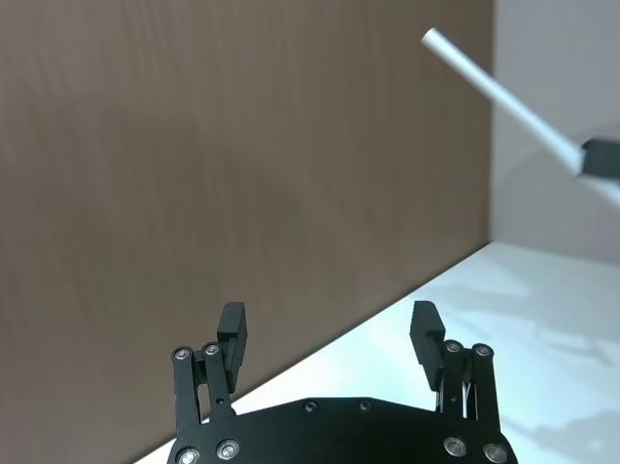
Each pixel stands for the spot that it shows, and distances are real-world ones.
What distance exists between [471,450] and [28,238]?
315mm

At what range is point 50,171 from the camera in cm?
29.6

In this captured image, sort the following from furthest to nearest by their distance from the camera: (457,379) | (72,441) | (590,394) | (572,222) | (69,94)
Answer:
(572,222), (590,394), (72,441), (69,94), (457,379)

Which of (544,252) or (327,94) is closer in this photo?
(327,94)

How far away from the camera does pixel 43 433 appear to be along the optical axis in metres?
0.325

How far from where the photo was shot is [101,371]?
0.347 metres

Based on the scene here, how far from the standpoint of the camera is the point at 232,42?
1.209 ft

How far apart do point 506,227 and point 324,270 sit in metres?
0.435

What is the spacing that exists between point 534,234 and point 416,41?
1.350 ft

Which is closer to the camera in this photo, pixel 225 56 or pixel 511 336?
pixel 225 56

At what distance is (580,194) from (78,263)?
706mm

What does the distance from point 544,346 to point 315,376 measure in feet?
0.898

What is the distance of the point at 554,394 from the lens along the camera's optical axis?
399mm

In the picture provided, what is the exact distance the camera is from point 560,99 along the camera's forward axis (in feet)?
2.036

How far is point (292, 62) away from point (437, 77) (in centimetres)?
26.4

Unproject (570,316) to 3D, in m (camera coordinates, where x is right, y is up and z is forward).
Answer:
(0.343, -0.112, 0.525)

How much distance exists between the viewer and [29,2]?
27.0cm

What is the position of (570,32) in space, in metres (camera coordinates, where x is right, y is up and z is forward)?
(0.382, 0.294, 0.585)

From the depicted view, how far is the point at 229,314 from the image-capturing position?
0.565ft

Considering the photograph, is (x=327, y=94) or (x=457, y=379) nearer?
(x=457, y=379)

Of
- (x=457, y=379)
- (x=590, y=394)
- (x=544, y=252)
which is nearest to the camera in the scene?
(x=457, y=379)

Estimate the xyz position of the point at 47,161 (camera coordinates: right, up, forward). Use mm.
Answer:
(-190, 51, 293)

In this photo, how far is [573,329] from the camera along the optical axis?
1.639 feet
